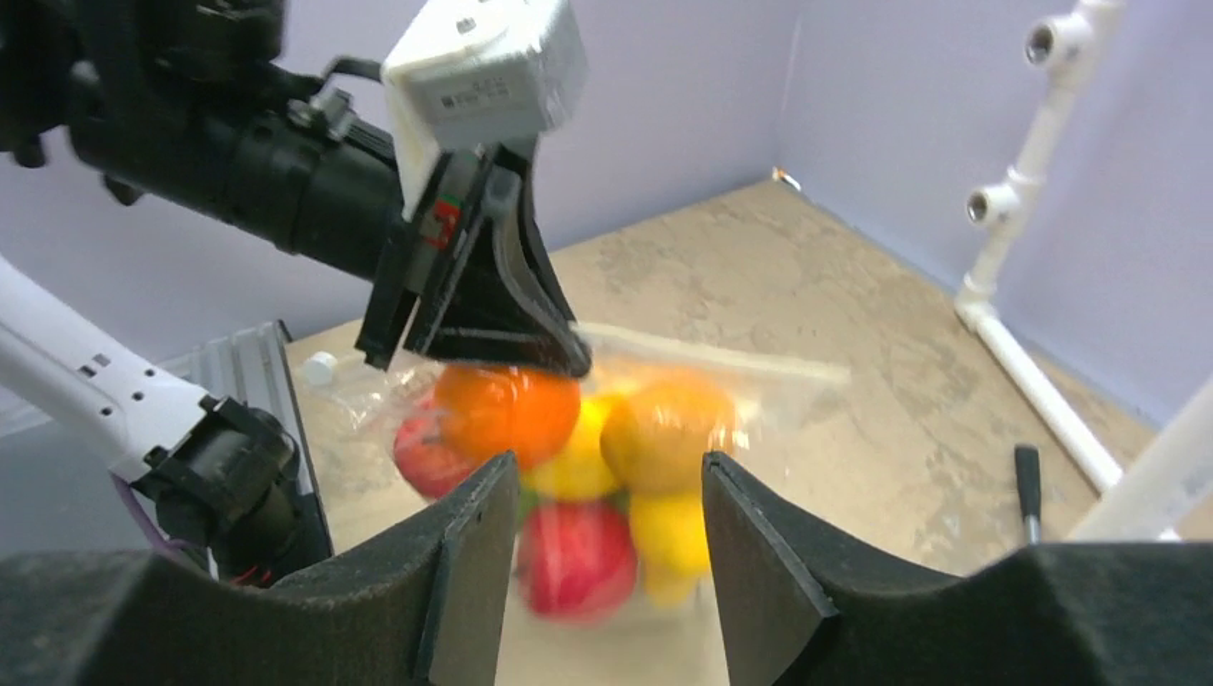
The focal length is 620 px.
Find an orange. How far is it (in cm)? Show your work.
Location: (507, 406)
Edge pixels: (440, 408), (575, 425)
Size in pixels = sqrt((575 - 440)^2 + (425 - 408)^2) = 136 px
Actual size: about 6.7 cm
Distance from the camera = focal length * actual size / size in pixels = 620 * 6.7 / 136 = 30.5 cm
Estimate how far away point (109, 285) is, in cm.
61.7
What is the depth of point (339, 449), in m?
0.595
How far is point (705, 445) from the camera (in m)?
0.317
